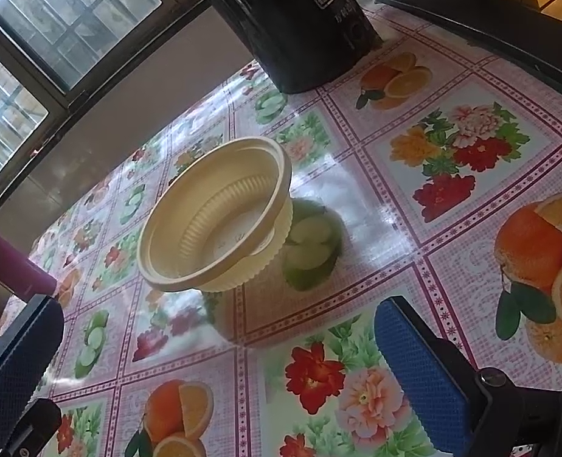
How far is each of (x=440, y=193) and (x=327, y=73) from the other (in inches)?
9.12

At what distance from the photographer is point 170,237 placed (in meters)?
0.32

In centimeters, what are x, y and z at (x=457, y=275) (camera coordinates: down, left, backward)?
(2.6, -9.3, -18.0)

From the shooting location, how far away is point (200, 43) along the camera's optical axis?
1073 mm

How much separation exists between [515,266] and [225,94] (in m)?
0.51

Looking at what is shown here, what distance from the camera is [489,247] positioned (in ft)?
0.58

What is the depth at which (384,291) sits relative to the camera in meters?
0.20

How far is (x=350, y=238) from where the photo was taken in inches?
9.57

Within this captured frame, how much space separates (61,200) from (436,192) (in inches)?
58.97

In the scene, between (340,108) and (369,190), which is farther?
(340,108)

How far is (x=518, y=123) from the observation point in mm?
204

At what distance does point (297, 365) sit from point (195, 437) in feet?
0.26

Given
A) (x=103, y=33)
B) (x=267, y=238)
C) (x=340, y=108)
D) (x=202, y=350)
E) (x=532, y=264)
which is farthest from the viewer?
(x=103, y=33)

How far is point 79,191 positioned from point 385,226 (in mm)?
1400

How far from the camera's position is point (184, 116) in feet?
1.99

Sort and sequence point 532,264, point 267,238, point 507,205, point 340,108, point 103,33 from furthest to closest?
point 103,33 > point 340,108 > point 267,238 > point 507,205 > point 532,264

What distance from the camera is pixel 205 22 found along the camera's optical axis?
40.90 inches

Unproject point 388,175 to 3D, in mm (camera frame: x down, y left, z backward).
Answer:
(-35, -76, -256)

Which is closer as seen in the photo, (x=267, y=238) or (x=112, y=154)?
(x=267, y=238)

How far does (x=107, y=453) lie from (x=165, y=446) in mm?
63

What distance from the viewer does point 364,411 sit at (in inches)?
6.49

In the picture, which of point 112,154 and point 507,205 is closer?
point 507,205

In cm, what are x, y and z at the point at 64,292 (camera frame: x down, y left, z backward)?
(9.9, 30.3, -46.6)
